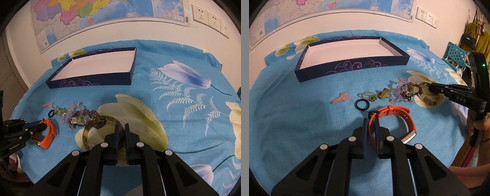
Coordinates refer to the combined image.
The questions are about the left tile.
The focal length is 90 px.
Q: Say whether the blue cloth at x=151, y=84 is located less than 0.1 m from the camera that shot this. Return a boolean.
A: False
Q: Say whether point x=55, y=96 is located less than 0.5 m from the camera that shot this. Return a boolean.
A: True
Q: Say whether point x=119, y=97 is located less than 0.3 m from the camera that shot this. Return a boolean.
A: True
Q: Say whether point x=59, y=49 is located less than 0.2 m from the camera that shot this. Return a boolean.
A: False
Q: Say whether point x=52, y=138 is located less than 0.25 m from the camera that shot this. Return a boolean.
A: True
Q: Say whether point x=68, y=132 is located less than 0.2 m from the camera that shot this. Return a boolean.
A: True
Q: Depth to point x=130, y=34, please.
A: Roughly 0.312 m.
